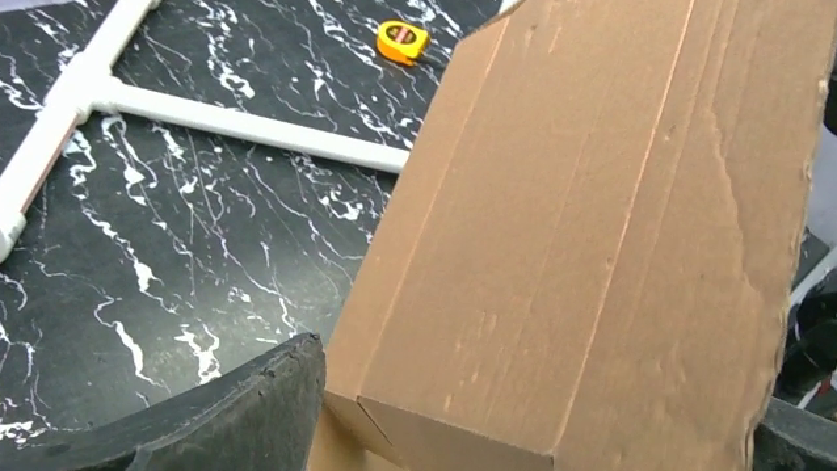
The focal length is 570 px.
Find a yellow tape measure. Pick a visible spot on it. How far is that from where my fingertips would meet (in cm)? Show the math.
Where the fingertips would meet: at (477, 348), depth ≈ 14.9 cm
Yellow tape measure: at (402, 38), depth ≈ 70.7 cm
Ahead = object depth - fingertip depth = 70.7 - 14.9 = 55.8 cm
Right of the fingertips ≈ -10.4 cm
Down from the fingertips ≈ -32.1 cm
Distance = √(ahead² + right² + down²) = √(55.8² + (-10.4)² + (-32.1)²) = 65.2 cm
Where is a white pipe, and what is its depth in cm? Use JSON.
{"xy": [127, 99], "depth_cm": 53.6}
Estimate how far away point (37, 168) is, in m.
0.472
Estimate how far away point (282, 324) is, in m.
0.488
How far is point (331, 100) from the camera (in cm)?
64.4
